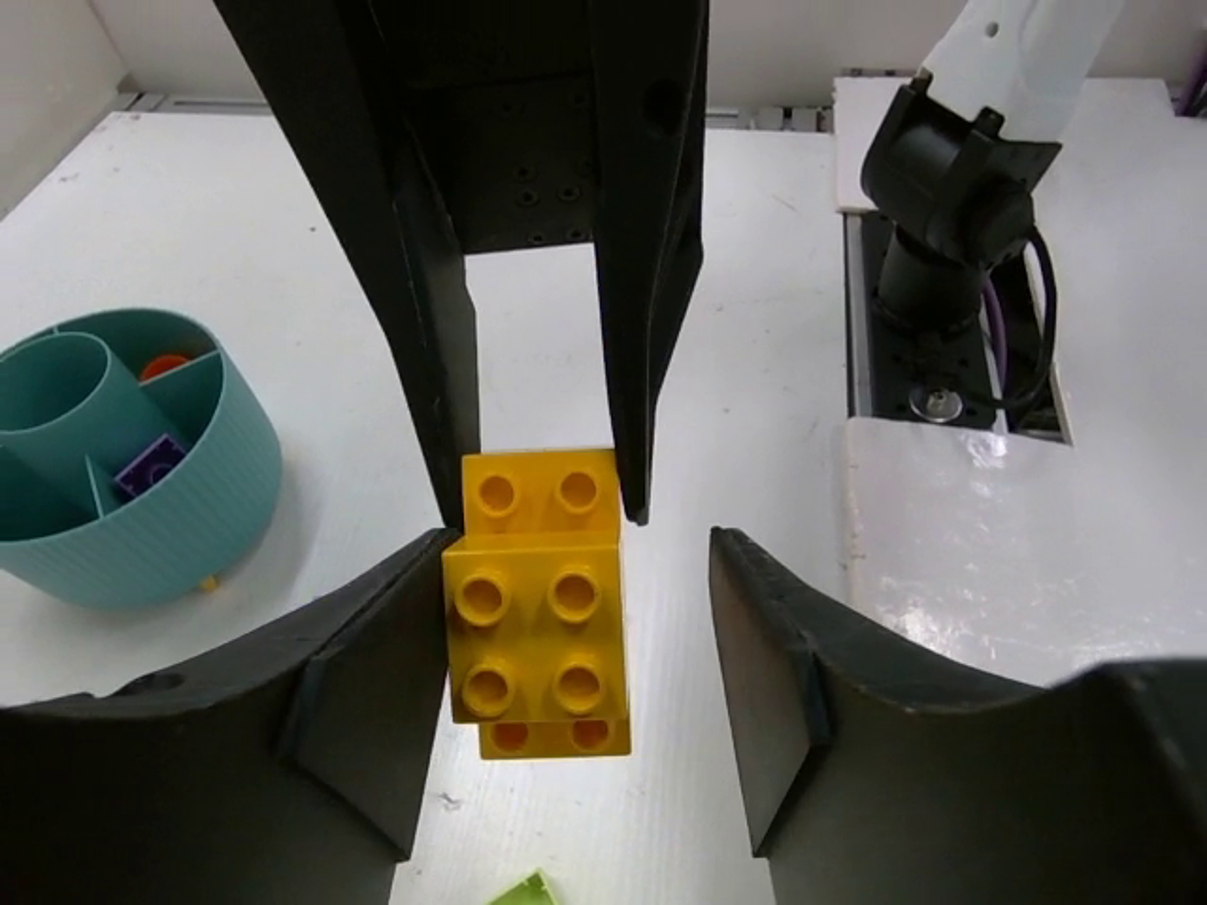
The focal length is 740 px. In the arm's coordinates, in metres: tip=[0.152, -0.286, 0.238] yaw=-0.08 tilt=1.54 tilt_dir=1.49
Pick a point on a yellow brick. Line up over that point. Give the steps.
Yellow brick: at (585, 736)
Where the gripper would land: (580, 543)
Offset right in the image: about 0.000 m
Offset up in the image: about -0.034 m
Image right, in the arm's axes = (cos(yaw), sin(yaw)) = (cos(-0.08), sin(-0.08)) = (0.997, -0.080)
Image up, in the arm's axes = (-sin(yaw), cos(yaw)) = (0.080, 0.997)
Move = offset right * image right + offset up * image up = 0.000 * (0.997, -0.080) + (-0.034) * (0.080, 0.997) = (-0.003, -0.034) m
Target = tip + move = (0.152, -0.286) + (-0.003, -0.034) = (0.149, -0.320) m
Distance to move = sqrt((-0.003)^2 + (-0.034)^2) = 0.034 m
Lined up already (within 0.02 m)? 0.034 >= 0.02, so no
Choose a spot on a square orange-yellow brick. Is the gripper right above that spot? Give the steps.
Square orange-yellow brick: at (534, 608)
Where the gripper would land: (580, 543)
Offset right in the image: about -0.006 m
Offset up in the image: about -0.020 m
Image right, in the arm's axes = (cos(yaw), sin(yaw)) = (cos(-0.08), sin(-0.08)) = (0.997, -0.080)
Image up, in the arm's axes = (-sin(yaw), cos(yaw)) = (0.080, 0.997)
Move = offset right * image right + offset up * image up = -0.006 * (0.997, -0.080) + (-0.020) * (0.080, 0.997) = (-0.008, -0.019) m
Target = tip + move = (0.152, -0.286) + (-0.008, -0.019) = (0.144, -0.305) m
Distance to move = sqrt((-0.008)^2 + (-0.019)^2) = 0.021 m
Lined up (within 0.02 m)? 0.021 >= 0.02, so no
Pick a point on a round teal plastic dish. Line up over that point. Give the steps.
Round teal plastic dish: at (140, 485)
Where the gripper would land: (580, 543)
Offset right in the image: about -0.235 m
Offset up in the image: about 0.130 m
Image right, in the arm's axes = (cos(yaw), sin(yaw)) = (cos(-0.08), sin(-0.08)) = (0.997, -0.080)
Image up, in the arm's axes = (-sin(yaw), cos(yaw)) = (0.080, 0.997)
Move = offset right * image right + offset up * image up = -0.235 * (0.997, -0.080) + 0.130 * (0.080, 0.997) = (-0.224, 0.148) m
Target = tip + move = (0.152, -0.286) + (-0.224, 0.148) = (-0.072, -0.138) m
Distance to move = sqrt((-0.224)^2 + 0.148^2) = 0.268 m
Lined up already (within 0.02 m)? 0.268 >= 0.02, so no
